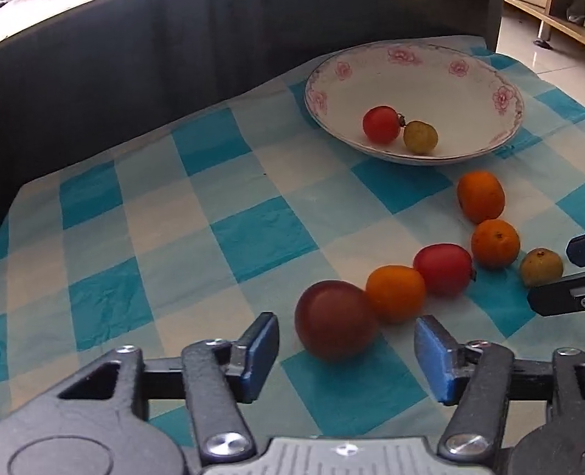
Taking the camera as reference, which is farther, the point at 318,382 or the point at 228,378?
the point at 318,382

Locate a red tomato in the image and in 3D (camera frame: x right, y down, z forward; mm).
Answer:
(381, 124), at (65, -84, 290)

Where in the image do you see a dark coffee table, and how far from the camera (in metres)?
[211,6], 0.284 metres

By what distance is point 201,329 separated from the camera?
22.8 centimetres

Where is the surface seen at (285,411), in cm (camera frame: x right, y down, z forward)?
(-0.5, 8.7, 19.2)

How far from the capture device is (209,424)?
6.9 cm

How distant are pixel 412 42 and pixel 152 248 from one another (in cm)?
30.8

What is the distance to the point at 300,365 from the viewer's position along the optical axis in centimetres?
20.8

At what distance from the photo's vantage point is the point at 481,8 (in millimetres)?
383

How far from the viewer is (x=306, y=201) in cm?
28.6

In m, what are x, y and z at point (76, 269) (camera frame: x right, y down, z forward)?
(-0.155, 0.023, 0.262)

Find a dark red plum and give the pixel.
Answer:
(336, 320)

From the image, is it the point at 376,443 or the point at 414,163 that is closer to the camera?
the point at 376,443

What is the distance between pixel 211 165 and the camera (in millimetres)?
319

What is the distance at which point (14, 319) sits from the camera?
0.236 meters

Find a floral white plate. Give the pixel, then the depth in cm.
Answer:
(502,97), 30.5 cm

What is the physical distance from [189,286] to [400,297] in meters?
0.128

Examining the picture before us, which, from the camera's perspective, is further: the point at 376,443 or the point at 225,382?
the point at 225,382

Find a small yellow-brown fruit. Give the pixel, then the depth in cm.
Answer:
(421, 136), 28.1 cm

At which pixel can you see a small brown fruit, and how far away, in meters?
[541,267], 0.201 meters

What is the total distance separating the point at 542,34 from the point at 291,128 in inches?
49.35

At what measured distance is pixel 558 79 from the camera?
0.936 meters

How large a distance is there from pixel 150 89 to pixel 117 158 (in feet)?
0.215
